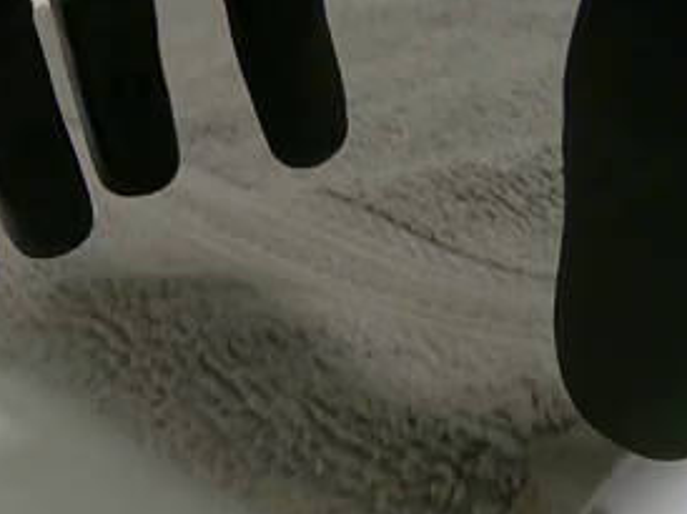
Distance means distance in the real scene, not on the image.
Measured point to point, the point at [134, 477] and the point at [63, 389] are 3 cm apart.
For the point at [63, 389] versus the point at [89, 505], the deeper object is the point at [63, 389].
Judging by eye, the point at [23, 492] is 18 cm from the camera.
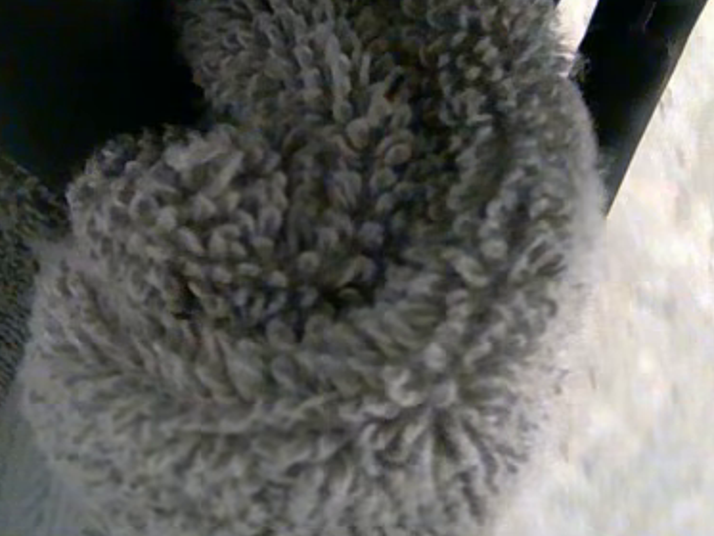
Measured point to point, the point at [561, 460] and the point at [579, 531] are 5 cm apart.
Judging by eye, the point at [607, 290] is 61 cm from the camera.
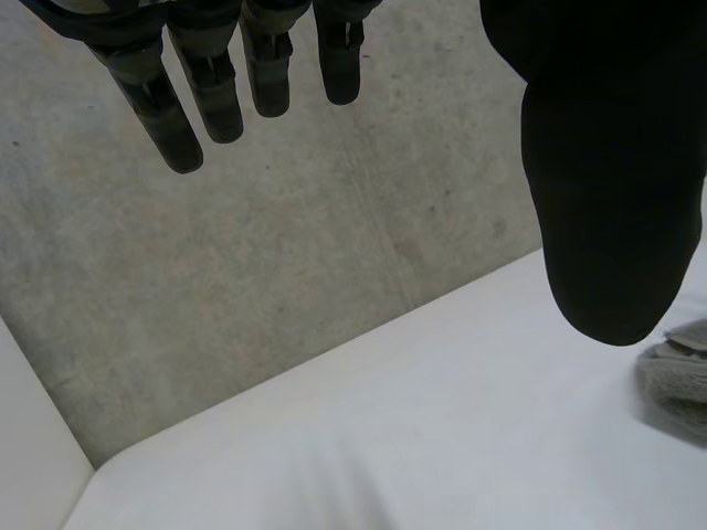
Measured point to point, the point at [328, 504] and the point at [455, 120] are 62 cm apart.
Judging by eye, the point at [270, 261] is 70 cm from the camera.
